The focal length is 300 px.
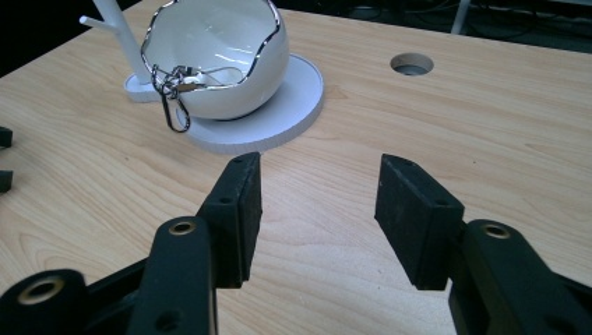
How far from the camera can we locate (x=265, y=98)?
0.290 metres

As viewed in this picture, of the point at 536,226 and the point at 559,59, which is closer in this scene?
the point at 536,226

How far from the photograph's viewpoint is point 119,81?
417 mm

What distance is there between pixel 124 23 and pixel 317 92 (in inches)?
8.87

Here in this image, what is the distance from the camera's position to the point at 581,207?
22.4 cm

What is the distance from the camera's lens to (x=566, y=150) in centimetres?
25.8

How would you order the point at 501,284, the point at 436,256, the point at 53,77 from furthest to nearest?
the point at 53,77
the point at 436,256
the point at 501,284

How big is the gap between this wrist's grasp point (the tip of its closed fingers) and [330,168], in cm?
16.5

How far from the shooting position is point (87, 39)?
0.519 meters

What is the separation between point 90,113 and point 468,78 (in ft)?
1.477

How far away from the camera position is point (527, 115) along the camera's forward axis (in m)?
0.289

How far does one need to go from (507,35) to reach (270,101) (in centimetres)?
174.2

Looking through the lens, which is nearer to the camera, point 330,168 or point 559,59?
point 330,168

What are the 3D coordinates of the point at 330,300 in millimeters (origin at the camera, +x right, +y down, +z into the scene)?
(23, 90, 203)

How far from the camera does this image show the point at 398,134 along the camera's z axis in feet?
0.956

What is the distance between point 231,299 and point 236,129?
0.159 m

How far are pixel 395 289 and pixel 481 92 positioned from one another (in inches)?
9.21

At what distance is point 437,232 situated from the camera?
7.3cm

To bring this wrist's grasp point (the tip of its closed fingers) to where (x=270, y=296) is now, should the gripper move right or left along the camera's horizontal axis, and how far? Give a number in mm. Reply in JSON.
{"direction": "left", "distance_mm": 26}

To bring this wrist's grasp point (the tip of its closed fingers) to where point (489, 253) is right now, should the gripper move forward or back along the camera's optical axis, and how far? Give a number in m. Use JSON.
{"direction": "back", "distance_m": 0.052}

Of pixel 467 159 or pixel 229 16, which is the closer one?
pixel 467 159

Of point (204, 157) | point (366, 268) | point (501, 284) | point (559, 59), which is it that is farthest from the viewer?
point (559, 59)

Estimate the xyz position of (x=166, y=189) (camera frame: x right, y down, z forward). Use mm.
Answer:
(-120, 20, 282)

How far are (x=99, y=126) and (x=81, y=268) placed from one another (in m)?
0.185

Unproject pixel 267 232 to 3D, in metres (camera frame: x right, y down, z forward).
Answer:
(-0.022, 0.052, 0.241)

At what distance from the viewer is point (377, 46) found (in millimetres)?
395

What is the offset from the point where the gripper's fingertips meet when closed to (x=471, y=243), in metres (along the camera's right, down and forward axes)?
(0.029, 0.010, -0.047)
